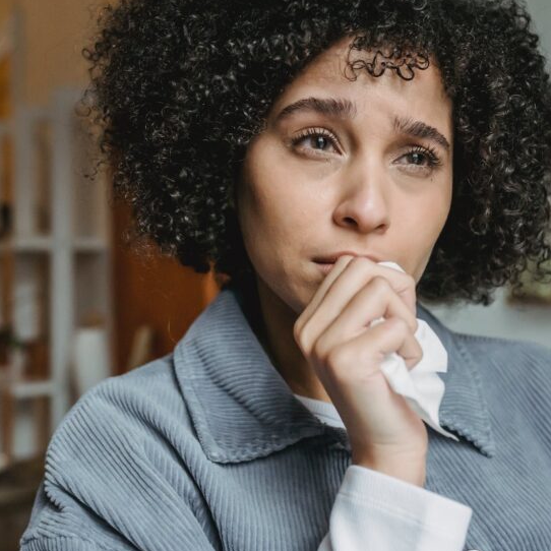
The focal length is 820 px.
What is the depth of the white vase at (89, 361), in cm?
236.1
